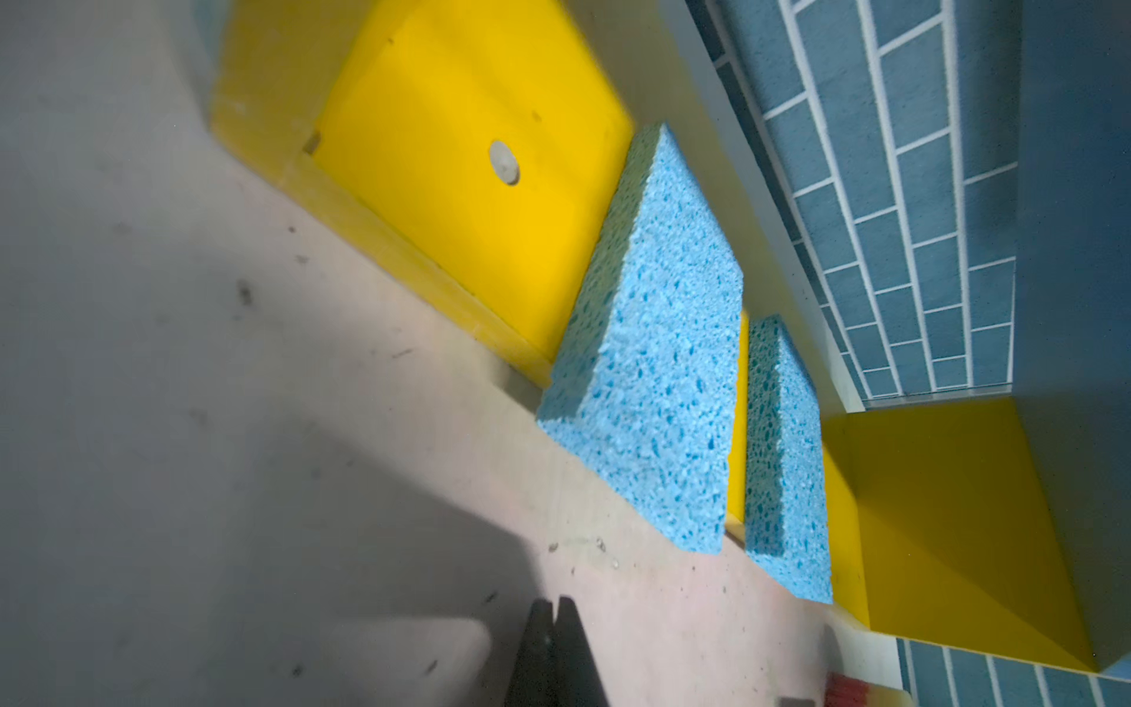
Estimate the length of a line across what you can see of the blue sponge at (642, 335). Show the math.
True span ≈ 12.2 cm
Opposite edges: (627, 500), (663, 126)
Span in pixels = √((663 - 627)² + (500 - 126)²) = 376 px
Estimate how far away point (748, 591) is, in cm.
20.0
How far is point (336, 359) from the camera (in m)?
0.075
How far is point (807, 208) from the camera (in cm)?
42.4
